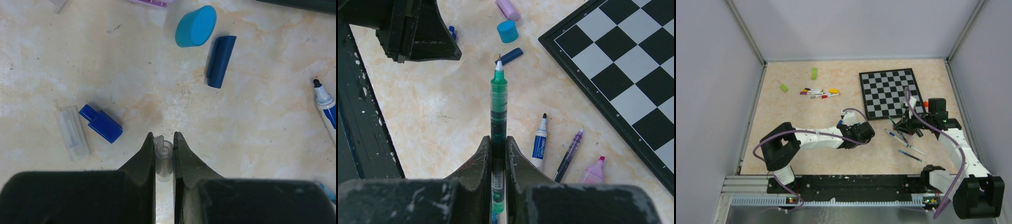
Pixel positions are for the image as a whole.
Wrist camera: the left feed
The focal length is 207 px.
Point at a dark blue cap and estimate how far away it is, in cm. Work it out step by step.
Position in the image: (221, 61)
Edge pixels: (210, 86), (226, 35)
Size in the image = sqrt((226 - 210)^2 + (86 - 35)^2) = 53 px
Real size ≈ 3.9 cm
Distance = focal length * real size / size in the image = 207 * 3.9 / 53 = 15.2 cm
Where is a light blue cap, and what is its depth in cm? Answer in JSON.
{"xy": [196, 26], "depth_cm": 12.8}
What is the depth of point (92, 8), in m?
0.138
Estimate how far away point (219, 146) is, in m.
0.192
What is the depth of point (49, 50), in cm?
13.9
